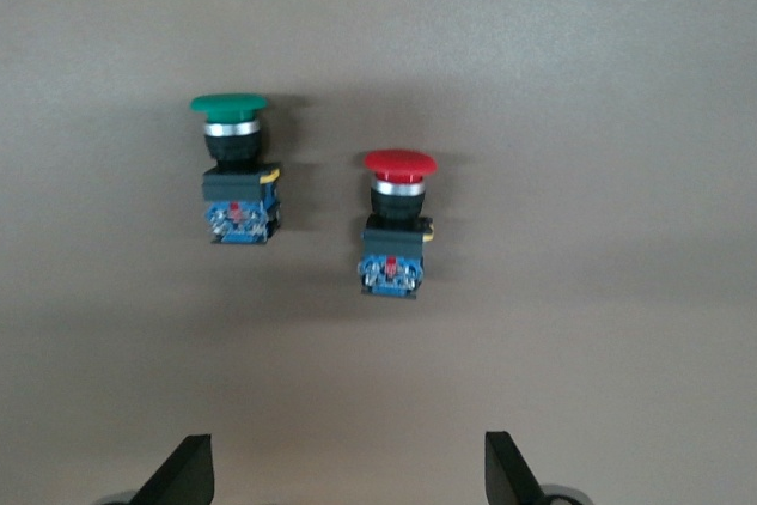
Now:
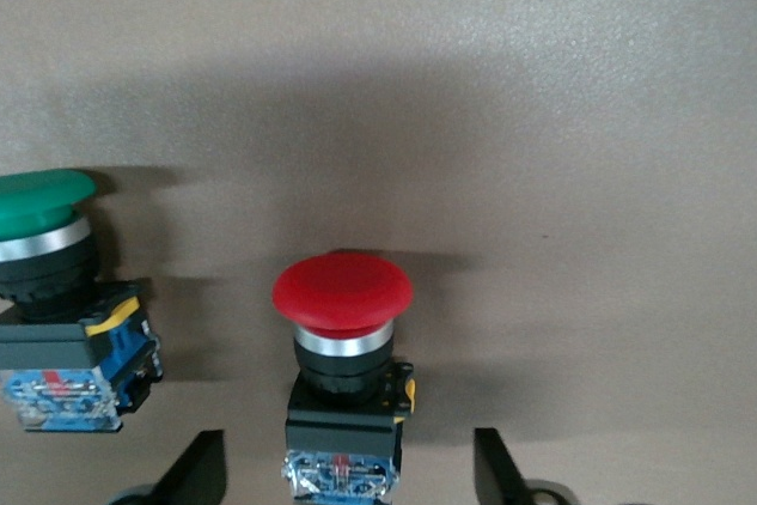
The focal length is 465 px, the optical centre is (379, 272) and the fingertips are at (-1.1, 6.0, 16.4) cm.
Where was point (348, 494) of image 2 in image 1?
[393, 286]
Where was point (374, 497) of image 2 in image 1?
[408, 288]
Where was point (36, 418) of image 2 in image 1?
[219, 234]
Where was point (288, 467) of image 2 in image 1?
[361, 268]
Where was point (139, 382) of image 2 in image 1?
[272, 222]
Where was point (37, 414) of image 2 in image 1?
[220, 231]
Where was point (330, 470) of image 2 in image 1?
[384, 269]
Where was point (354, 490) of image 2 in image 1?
[397, 283]
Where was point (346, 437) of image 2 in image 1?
[395, 246]
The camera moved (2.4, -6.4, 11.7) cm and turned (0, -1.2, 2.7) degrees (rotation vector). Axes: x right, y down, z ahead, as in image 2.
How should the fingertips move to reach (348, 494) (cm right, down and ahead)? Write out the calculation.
In image 1: (393, 286)
Lens distortion: small
Corrected for the turn = (393, 286) rotated by (0, 1.2, -2.7) degrees = (403, 285)
Shift in y = 285 - 494 = -209 px
Pixels from centre = 285 - 272 = 13 px
Depth = (focal length × move down - pixels from centre × move ahead) / shift = (465 × (-6.4) - 13 × 11.7) / (-209) = (-2976 - 152.1) / (-209) = -3128.1 / (-209) = 15.0 cm
Right of the camera = (x - centre x) × depth / focal length = (348 - 379) × 15.0 / 465 = -1.0 cm
Down from the camera = (y - centre y) × depth / focal length = (494 - 272) × 15.0 / 465 = 7.2 cm
From the fingertips = (right, down, depth) - fingertips = (-1.0, 7.2, 15.0) - (-1.1, 6.0, 16.4) = (0.1, 1.2, -1.4) cm
Would closing now pinch that exact spot? maybe
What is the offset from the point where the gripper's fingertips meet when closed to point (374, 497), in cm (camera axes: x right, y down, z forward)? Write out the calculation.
In image 1: (408, 288)
Lens distortion: small
Corrected for the turn = (408, 288) rotated by (0, 1.2, -2.7) degrees = (419, 286)
Shift in y = 286 - 497 = -211 px
Pixels from centre = 286 - 272 = 14 px
Depth = (focal length × move down - pixels from centre × move ahead) / shift = (465 × (-6.4) - 14 × 11.7) / (-211) = (-2976 - 163.8) / (-211) = -3139.8 / (-211) = 14.9 cm
Right of the camera = (x - centre x) × depth / focal length = (374 - 379) × 14.9 / 465 = -0.2 cm
Down from the camera = (y - centre y) × depth / focal length = (497 - 272) × 14.9 / 465 = 7.2 cm
From the fingertips = (right, down, depth) - fingertips = (-0.2, 7.2, 14.9) - (-1.1, 6.0, 16.4) = (0.9, 1.2, -1.5) cm
Would closing now pinch that exact spot? maybe
